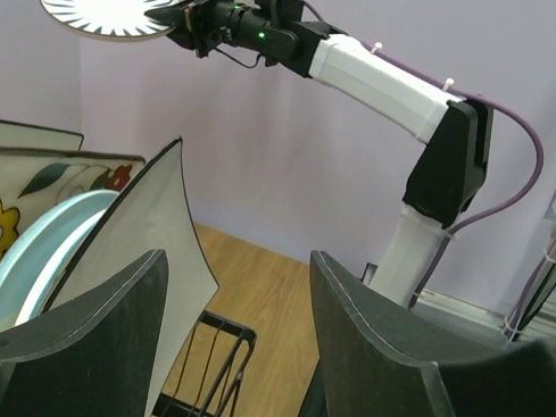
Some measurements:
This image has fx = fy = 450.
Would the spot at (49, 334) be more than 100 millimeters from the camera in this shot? No
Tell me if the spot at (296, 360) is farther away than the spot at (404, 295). Yes
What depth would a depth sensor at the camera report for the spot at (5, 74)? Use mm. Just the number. 806
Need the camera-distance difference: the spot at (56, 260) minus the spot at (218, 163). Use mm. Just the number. -708
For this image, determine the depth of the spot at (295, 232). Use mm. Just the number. 1006
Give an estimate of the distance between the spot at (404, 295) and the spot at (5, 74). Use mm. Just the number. 802
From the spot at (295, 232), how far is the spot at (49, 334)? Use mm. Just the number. 933
